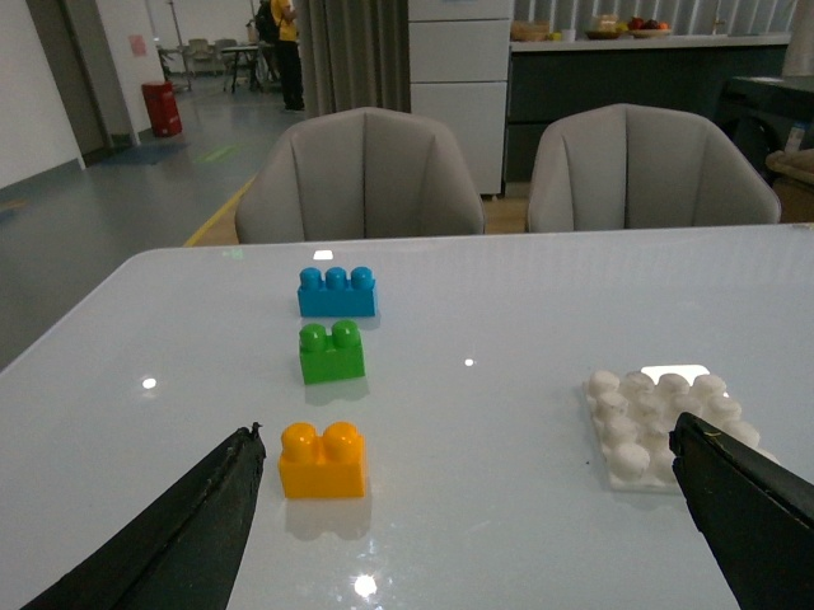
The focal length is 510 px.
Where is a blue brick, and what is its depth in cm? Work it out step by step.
Position in the image: (338, 291)
Edge pixels: (298, 292), (375, 292)
Size in the image = 375 - 298 = 77 px
Real size: about 9.6 cm
Distance from the camera = focal length * real size / size in the image = 510 * 9.6 / 77 = 63.6 cm
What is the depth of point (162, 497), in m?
0.078
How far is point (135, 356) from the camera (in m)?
0.596
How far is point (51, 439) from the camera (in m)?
0.480
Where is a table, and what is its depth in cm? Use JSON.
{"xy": [509, 318], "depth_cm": 63.3}
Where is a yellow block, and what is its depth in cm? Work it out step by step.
Position in the image: (323, 461)
Edge pixels: (278, 461), (365, 459)
Size in the image = sqrt((365 - 278)^2 + (461 - 459)^2) = 87 px
Real size: about 6.5 cm
Distance from the camera = focal length * real size / size in the image = 510 * 6.5 / 87 = 38.1 cm
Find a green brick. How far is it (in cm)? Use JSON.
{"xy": [333, 353], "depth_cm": 51.1}
